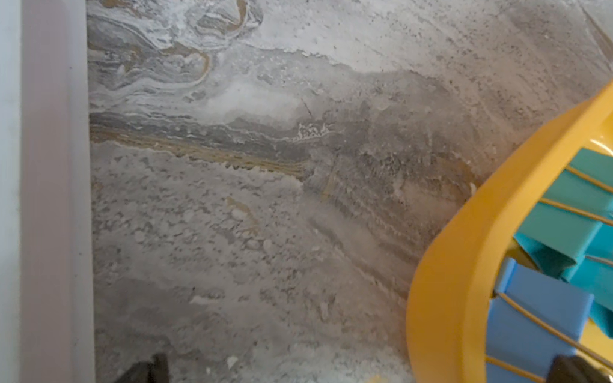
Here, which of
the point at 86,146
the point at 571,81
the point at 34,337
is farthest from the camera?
the point at 571,81

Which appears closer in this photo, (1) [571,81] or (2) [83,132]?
(2) [83,132]

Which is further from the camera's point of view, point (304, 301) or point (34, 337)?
point (304, 301)

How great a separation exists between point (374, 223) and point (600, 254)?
88 mm

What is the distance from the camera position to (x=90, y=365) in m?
0.138

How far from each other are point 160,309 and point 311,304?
4.9 cm

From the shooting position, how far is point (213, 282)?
0.146 m

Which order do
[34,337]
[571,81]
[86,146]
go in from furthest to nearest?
[571,81], [86,146], [34,337]

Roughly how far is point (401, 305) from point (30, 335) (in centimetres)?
10.9

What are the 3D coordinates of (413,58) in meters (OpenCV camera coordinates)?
(0.046, -0.053, 0.163)

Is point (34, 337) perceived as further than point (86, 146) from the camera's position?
No

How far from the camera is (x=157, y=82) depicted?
14.8 cm

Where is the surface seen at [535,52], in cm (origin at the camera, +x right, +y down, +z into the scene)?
(10.8, -6.1, 17.2)

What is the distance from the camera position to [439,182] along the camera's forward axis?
0.160 metres

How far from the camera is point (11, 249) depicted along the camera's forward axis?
99 millimetres

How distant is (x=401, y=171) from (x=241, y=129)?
2.48 inches

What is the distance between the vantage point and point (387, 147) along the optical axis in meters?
0.158

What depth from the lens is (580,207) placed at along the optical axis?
14.3cm

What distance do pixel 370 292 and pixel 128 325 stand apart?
7.9cm

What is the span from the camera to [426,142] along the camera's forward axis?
0.525 feet

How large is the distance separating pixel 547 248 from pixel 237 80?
0.438ft

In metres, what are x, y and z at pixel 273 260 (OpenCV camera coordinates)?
(-0.010, 0.022, 0.149)

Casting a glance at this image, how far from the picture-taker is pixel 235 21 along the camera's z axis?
0.154 meters
